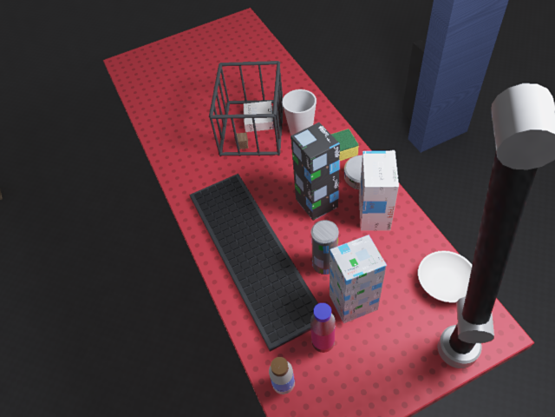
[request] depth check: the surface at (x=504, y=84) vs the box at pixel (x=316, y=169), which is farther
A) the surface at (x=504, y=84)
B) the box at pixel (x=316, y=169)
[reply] A
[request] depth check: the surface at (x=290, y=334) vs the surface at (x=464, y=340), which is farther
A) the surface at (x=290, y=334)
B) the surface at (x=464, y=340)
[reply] A
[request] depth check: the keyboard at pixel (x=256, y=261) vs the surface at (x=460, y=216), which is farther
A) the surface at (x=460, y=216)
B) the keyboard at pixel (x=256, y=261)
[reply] A
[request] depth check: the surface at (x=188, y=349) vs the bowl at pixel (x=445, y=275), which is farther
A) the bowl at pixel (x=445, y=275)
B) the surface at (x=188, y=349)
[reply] B
